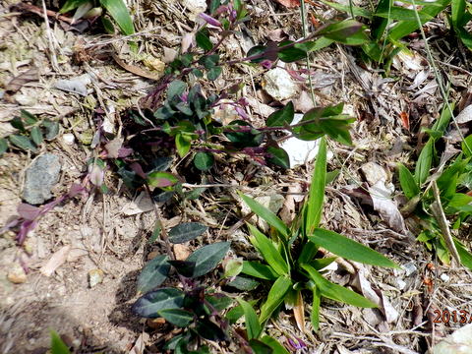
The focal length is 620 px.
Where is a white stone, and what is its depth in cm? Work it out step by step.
Position in the image: (279, 85)
Edges: (265, 74), (294, 95)
Size in the image = √((294 − 265)² + (95 − 74)²) = 36 px
Physical size ≈ 2.1 cm
Distance = focal length × physical size / size in the image = 620 × 2.1 / 36 = 36.2 cm
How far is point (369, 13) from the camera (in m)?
0.373
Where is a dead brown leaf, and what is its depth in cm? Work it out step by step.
Position in the image: (299, 312)
Edges: (298, 291), (302, 332)
Size in the image = √((302 − 298)² + (332 − 291)²) = 41 px
Physical size ≈ 2.1 cm
Distance = focal length × physical size / size in the image = 620 × 2.1 / 41 = 31.8 cm
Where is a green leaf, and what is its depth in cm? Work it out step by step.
Position in the image: (317, 189)
Edges: (307, 260), (324, 137)
Size in the image = √((324 − 307)² + (260 − 137)²) = 124 px
Physical size ≈ 6.3 cm
Distance = focal length × physical size / size in the image = 620 × 6.3 / 124 = 31.5 cm
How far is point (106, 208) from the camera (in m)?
0.301
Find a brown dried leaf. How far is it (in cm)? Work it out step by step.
Position in the image: (136, 69)
Edges: (111, 55), (158, 79)
Size in the image = √((158 − 111)² + (79 − 55)²) = 53 px
Physical size ≈ 2.8 cm
Distance = focal length × physical size / size in the image = 620 × 2.8 / 53 = 32.8 cm
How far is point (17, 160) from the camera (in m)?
0.290
